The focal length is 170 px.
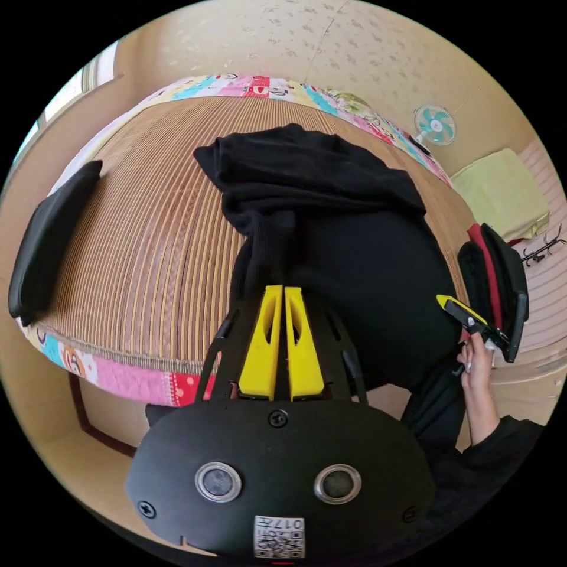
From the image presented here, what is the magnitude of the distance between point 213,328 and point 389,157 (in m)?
0.891

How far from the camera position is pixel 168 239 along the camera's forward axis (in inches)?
7.98

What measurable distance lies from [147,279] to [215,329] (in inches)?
4.83

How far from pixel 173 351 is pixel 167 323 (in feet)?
0.119

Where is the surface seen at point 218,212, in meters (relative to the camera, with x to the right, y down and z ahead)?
(-0.108, -0.117, 0.230)

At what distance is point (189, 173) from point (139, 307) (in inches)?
10.17

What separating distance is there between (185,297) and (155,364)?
0.319 ft

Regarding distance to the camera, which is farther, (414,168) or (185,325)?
(414,168)

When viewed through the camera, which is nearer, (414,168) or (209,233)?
(209,233)

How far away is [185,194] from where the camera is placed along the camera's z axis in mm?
229

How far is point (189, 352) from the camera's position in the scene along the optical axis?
17.0cm

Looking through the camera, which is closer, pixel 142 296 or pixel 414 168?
pixel 142 296

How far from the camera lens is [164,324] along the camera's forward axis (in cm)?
17.2

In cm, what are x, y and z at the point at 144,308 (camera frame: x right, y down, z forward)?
(-18.8, 2.7, 17.0)

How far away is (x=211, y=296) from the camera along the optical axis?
196 mm

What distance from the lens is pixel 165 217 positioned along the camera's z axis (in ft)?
0.688

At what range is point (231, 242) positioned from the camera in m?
0.223

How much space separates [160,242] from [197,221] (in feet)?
0.215

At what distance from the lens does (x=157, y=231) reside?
201mm

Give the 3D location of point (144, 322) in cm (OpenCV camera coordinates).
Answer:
(-18.5, 4.5, 16.5)

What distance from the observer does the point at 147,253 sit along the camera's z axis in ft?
0.620
